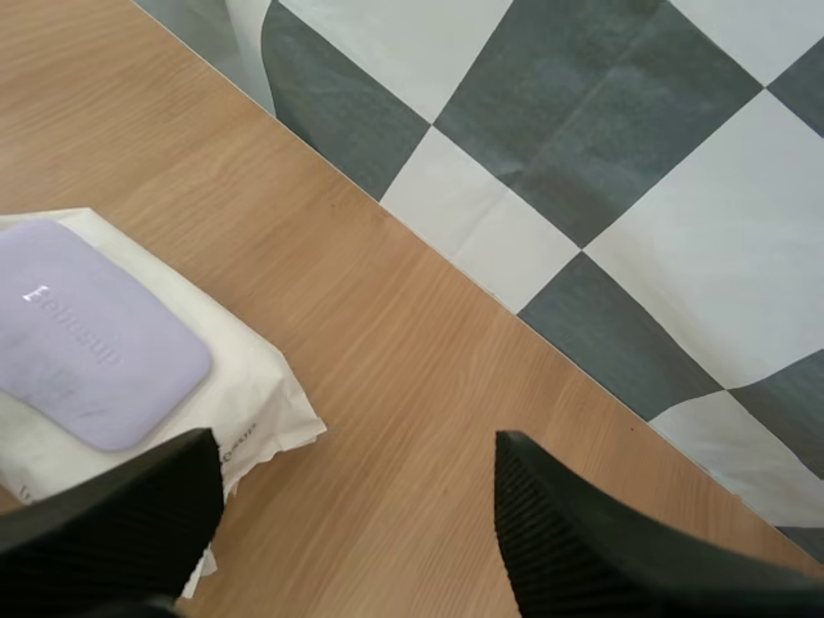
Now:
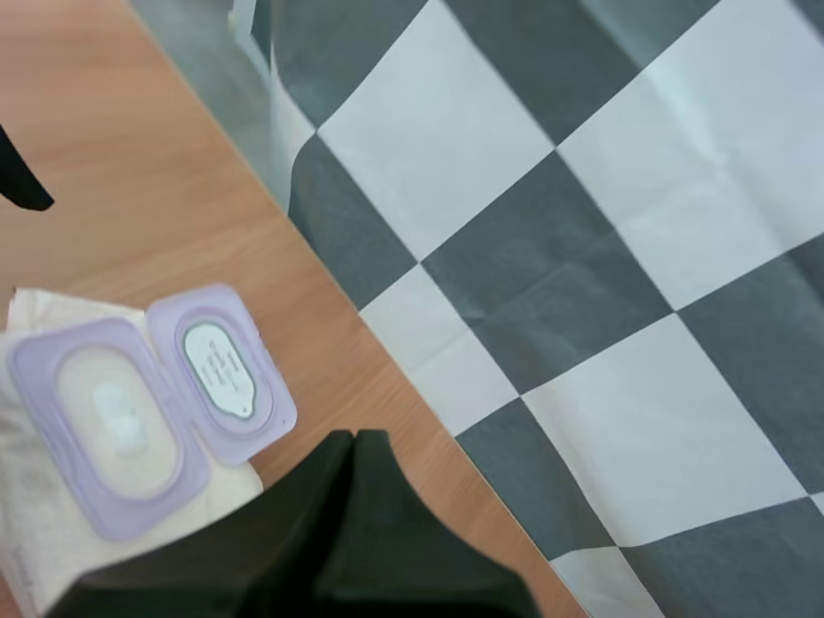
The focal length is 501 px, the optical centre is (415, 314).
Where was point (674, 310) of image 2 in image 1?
[763, 87]
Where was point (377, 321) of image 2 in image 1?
[401, 208]
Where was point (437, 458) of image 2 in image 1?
[502, 340]
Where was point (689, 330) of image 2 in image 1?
[787, 107]
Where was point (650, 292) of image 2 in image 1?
[727, 72]
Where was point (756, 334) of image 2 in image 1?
out of view
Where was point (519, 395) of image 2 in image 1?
[581, 249]
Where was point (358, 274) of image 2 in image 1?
[367, 159]
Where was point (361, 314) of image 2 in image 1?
[381, 204]
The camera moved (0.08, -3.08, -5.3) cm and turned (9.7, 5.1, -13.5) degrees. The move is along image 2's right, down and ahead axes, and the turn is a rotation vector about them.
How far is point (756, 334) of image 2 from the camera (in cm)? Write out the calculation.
Match in image 1: out of view, so can't triangulate
Depth ≈ 34.3 cm
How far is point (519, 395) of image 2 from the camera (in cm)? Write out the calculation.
Match in image 1: (581, 249)
Lens distortion: small
Corrected for the turn = (581, 249) rotated by (-9.7, -5.1, 13.5) degrees = (533, 368)
Disparity in y = 368 - 395 = -27 px
Pixels from centre = 368 - 314 = 54 px
Depth = (focal length · move down - pixels from centre · move ahead) / disparity = (501 · (-3.08) - 54 · (-5.3)) / (-27) = (-1543.08 - (-286.2)) / (-27) = -1256.88 / (-27) = 46.6 cm
